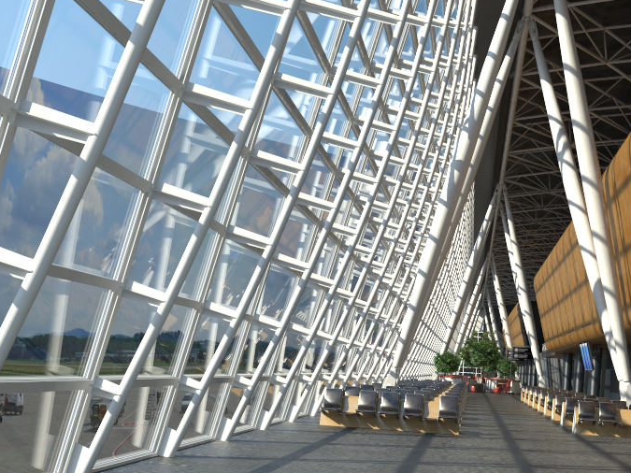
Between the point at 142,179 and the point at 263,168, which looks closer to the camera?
the point at 142,179

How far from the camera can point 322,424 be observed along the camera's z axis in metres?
18.9

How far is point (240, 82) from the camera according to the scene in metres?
11.1

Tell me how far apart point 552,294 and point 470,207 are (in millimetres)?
11315

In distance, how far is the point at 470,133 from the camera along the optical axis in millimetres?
25542

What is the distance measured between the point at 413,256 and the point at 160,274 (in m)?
18.1

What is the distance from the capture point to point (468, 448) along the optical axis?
15.2 meters

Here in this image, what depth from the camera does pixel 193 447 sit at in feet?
42.1

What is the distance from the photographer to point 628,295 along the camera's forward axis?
968 inches

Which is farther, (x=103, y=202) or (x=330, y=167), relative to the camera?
(x=330, y=167)

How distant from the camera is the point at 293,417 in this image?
63.3 feet

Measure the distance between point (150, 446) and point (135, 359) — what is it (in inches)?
119

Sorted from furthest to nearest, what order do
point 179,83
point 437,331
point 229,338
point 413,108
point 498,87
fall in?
1. point 437,331
2. point 498,87
3. point 413,108
4. point 229,338
5. point 179,83

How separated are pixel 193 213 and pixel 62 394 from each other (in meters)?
2.93

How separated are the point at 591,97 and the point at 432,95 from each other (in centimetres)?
2562

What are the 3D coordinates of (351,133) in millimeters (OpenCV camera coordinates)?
(783, -2152, 17996)

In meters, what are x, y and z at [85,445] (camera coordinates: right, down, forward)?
(-2.66, 2.40, 9.41)

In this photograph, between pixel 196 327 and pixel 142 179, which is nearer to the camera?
pixel 142 179

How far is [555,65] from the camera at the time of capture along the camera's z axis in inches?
1631

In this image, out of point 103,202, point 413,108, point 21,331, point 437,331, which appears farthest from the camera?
point 437,331

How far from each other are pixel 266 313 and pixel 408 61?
792cm

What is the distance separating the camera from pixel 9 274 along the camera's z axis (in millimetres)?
6427

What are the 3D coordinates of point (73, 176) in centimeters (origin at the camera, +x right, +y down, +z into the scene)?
(-180, -43, 639)
